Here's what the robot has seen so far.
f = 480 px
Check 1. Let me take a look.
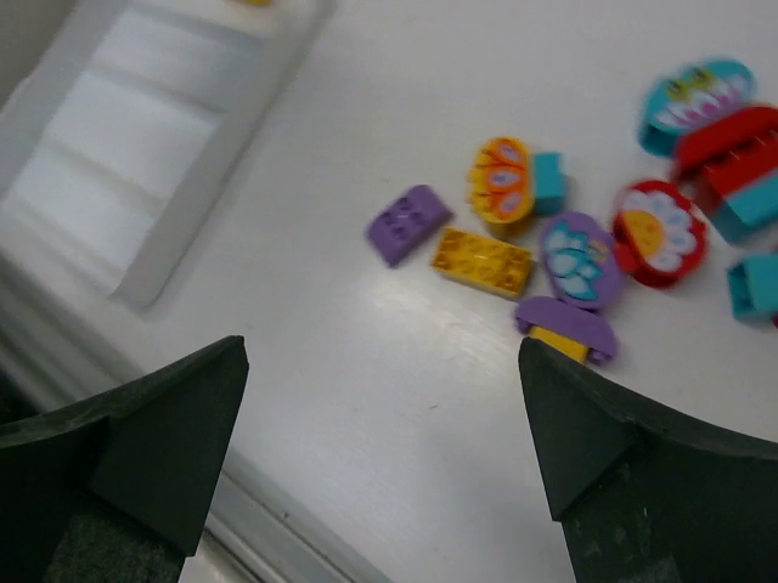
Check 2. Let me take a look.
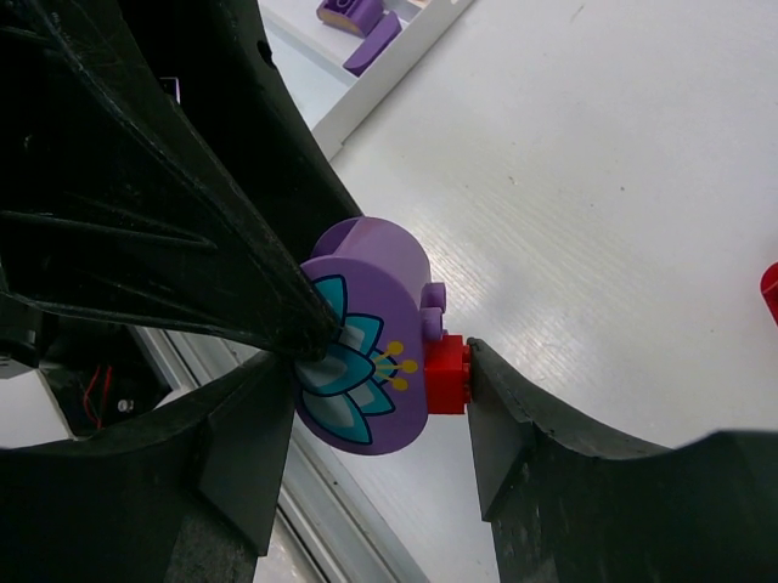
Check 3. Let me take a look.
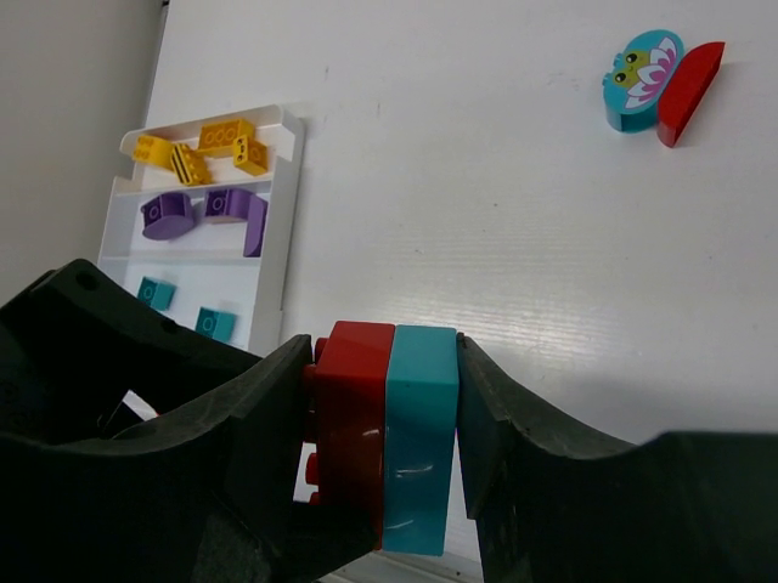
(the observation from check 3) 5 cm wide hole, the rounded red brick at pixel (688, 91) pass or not yes
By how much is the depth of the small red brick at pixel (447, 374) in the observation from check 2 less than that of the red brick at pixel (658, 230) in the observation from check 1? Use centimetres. 15.5 cm
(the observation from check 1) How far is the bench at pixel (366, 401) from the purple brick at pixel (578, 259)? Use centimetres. about 17.1 cm
